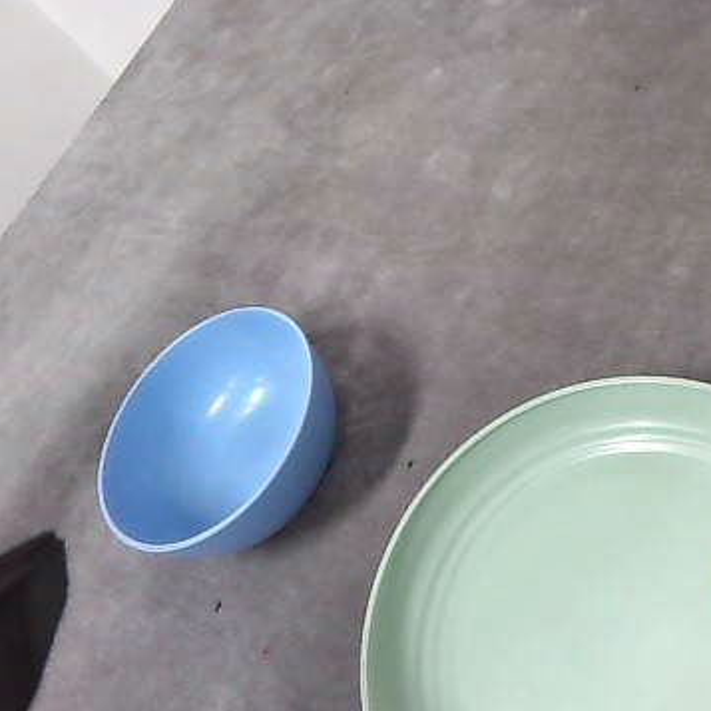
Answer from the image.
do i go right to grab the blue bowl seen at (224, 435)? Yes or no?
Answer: no
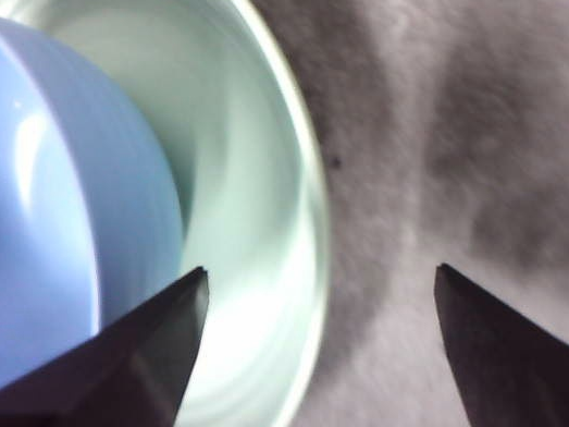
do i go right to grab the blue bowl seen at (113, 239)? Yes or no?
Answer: no
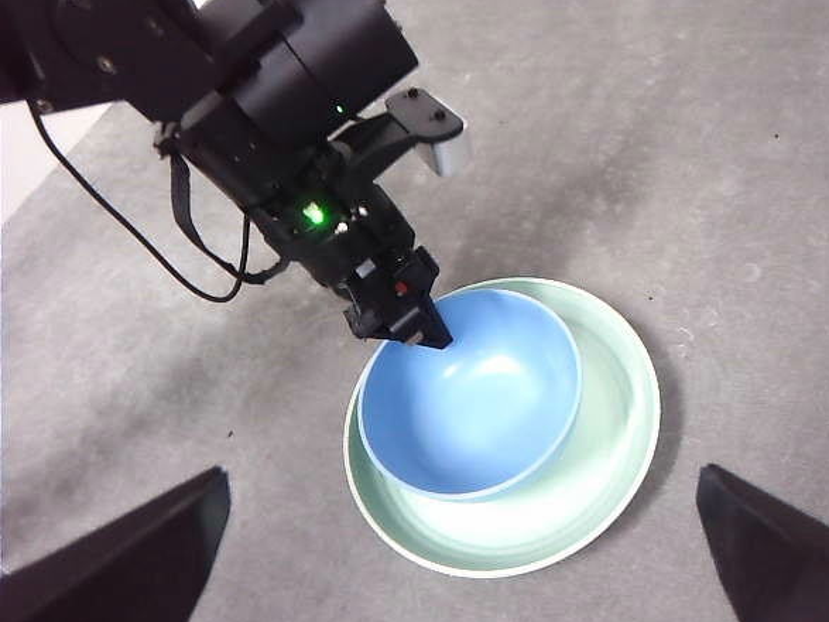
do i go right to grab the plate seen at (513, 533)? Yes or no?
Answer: yes
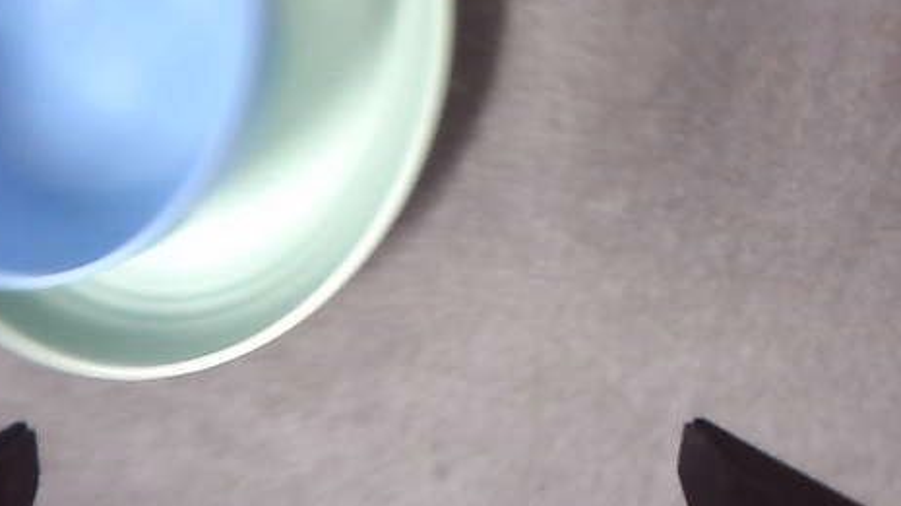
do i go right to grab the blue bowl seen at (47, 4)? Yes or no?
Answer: no
